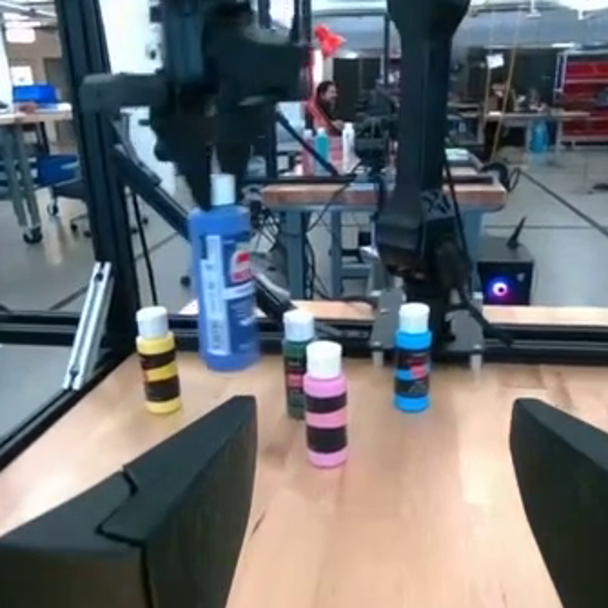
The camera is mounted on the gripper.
Counting the blue paint bottle at <218, 225> and the pink bottle at <323, 383>, how many lie further left in the image than the pink bottle at <323, 383>: none or one?
1: one 2: none
1
Shifting the blue paint bottle at <218, 225> which way, right or left in the camera view, would widen the horizontal gap between it and the pink bottle at <323, 383>?
1: left 2: right
1
